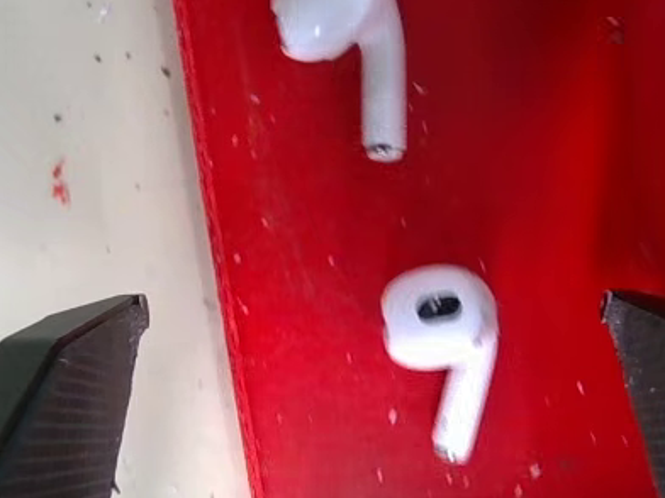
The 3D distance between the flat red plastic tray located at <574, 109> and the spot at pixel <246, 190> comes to 5.7 cm.
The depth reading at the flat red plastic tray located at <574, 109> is 11.1 cm.
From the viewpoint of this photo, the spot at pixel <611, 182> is 10.8 cm away.
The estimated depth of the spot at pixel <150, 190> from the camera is 12.8 cm.
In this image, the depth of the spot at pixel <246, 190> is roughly 11.8 cm.
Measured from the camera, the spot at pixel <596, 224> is 11.0 cm away.
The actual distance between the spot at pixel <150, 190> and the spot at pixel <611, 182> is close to 8.2 cm.
